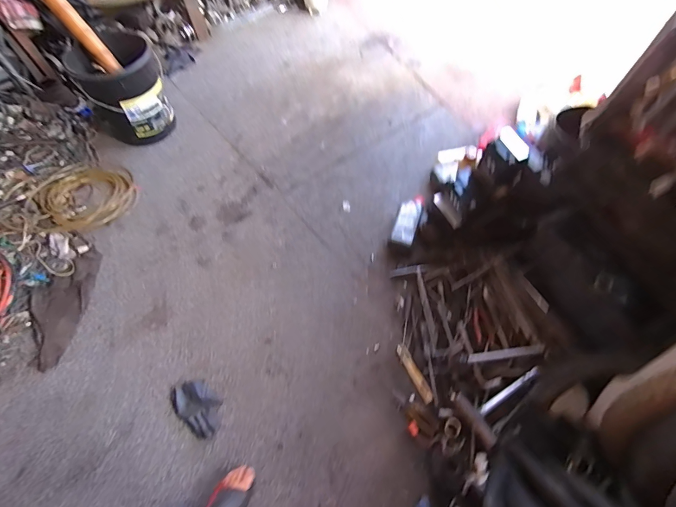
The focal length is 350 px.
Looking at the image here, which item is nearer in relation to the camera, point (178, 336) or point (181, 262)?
point (178, 336)

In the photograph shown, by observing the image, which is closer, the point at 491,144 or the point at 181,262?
the point at 491,144

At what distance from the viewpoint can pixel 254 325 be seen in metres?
1.140

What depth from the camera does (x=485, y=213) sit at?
3.898ft

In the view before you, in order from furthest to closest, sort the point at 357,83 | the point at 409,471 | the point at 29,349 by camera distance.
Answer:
1. the point at 357,83
2. the point at 29,349
3. the point at 409,471

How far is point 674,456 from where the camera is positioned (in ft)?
2.156

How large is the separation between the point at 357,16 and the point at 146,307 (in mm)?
2071

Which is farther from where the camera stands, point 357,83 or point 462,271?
point 357,83

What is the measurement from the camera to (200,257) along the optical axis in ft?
4.123

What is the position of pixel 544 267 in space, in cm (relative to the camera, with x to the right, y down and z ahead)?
(64.4, 4.3, 109.1)

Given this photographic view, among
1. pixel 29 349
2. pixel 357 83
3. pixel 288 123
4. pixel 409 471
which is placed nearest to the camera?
pixel 409 471

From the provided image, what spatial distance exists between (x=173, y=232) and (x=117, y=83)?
1.888ft

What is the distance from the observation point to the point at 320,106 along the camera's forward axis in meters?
1.700

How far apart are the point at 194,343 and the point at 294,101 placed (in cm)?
121.9

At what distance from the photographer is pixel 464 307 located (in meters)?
1.139

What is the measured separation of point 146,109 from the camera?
139.3 centimetres

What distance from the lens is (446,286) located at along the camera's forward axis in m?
1.197

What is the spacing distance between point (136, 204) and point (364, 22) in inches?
70.83

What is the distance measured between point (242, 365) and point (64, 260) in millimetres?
747

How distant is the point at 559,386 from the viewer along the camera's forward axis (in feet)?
3.190

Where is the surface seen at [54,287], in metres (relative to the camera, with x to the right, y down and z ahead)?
(-0.942, 0.113, 1.161)

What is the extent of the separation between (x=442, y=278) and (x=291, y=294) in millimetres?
523

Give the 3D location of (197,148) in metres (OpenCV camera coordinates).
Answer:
(-0.626, -0.468, 1.554)
